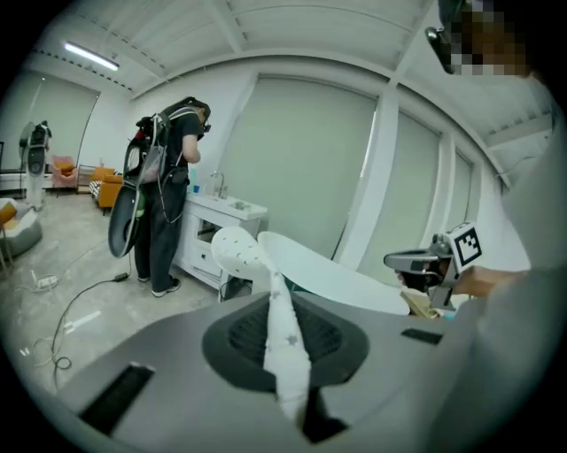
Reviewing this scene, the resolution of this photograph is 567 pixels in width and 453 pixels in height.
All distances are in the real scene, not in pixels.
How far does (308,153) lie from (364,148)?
2.064 ft

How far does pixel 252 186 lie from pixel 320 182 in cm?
74.3

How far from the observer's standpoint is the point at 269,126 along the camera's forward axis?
1341 millimetres

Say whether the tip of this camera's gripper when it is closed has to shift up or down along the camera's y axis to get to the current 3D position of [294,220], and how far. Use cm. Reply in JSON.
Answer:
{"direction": "up", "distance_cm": 11.1}

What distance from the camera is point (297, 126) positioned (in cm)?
129.5

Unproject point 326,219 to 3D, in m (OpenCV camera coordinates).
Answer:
(0.452, -0.066, 1.362)

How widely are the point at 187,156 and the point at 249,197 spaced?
82.8 centimetres

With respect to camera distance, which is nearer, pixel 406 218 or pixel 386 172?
pixel 386 172

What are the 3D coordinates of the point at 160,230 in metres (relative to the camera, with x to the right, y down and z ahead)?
(-0.797, 0.029, 0.691)

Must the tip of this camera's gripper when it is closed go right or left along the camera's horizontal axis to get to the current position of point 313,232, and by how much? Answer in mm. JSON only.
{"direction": "right", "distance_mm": 309}

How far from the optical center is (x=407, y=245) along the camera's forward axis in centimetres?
124.1

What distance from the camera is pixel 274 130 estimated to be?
52.75 inches

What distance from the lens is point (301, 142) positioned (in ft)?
4.30

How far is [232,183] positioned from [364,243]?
156.8cm

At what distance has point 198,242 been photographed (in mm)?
873

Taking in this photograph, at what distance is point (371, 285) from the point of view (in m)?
1.05

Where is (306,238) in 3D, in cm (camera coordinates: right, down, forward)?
(24.4, 13.3, 141.3)

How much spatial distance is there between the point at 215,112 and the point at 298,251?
6.239ft

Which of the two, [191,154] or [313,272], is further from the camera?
[313,272]

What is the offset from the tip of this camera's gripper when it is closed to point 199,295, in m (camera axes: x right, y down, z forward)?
(-0.707, 0.534, 0.830)

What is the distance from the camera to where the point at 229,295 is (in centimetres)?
103.0

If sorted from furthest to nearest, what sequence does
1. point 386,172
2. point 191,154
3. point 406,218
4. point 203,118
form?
point 406,218, point 386,172, point 203,118, point 191,154

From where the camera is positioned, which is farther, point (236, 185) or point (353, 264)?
point (236, 185)

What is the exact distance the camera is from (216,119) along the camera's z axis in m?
1.26

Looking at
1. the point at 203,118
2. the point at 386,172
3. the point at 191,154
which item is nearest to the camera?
the point at 191,154

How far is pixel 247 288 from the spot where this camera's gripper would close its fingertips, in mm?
1328

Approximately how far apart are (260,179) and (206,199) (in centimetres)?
72.9
